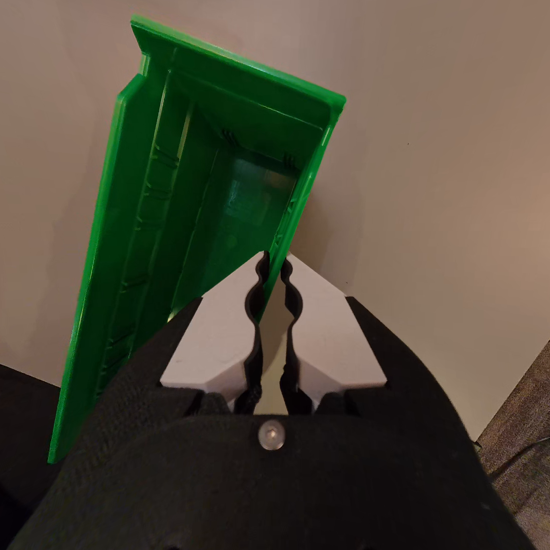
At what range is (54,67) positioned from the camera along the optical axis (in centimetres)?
20.7

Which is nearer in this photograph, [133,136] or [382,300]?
[133,136]

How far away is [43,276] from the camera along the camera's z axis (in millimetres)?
250

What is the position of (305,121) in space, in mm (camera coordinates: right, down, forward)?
(17, -87, 130)

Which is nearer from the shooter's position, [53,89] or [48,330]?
[53,89]

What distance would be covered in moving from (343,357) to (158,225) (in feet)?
0.525

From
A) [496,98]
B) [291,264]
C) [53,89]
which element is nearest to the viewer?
[291,264]

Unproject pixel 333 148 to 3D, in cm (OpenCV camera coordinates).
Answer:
(5.2, -11.1, 20.3)

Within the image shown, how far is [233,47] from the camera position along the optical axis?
7.61 inches

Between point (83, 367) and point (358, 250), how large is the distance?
0.236 metres

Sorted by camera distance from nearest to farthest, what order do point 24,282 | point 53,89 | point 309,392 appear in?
point 309,392 → point 53,89 → point 24,282

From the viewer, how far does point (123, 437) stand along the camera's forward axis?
0.170 feet

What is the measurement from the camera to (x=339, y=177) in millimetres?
207

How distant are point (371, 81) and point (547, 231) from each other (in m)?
0.200

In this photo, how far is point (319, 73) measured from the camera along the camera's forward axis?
19.2cm

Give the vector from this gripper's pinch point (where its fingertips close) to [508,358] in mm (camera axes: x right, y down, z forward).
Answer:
(228, 97, 74)

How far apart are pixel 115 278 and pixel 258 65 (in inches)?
5.79

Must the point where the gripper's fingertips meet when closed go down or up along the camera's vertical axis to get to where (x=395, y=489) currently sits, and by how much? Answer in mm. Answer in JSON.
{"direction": "down", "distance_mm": 54}

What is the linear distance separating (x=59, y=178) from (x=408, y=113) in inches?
12.91

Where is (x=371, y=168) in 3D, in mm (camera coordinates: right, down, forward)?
(85, -94, 203)

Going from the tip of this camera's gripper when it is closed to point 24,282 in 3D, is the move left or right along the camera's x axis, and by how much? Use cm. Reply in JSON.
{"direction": "left", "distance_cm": 27.6}

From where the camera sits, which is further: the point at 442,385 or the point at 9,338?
the point at 9,338

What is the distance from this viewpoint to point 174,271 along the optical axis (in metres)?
0.219

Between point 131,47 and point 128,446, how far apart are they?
0.958ft

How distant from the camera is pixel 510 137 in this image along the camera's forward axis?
18.9 cm

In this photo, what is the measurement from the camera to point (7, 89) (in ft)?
0.702

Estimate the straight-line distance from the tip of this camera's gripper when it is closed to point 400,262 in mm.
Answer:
134
